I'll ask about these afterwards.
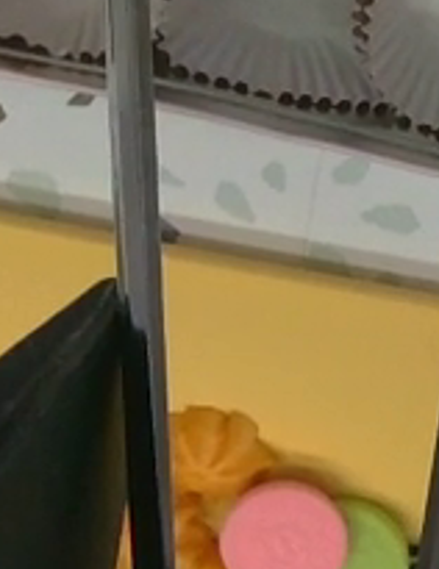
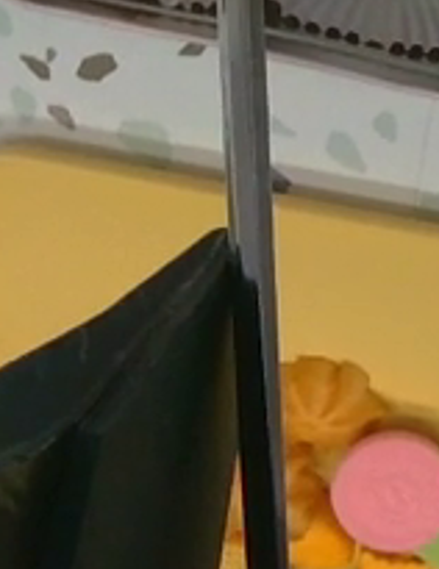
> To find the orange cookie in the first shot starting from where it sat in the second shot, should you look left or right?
left
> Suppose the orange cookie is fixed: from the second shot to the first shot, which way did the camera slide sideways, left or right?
right
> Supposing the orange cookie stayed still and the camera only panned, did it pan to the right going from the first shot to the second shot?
no
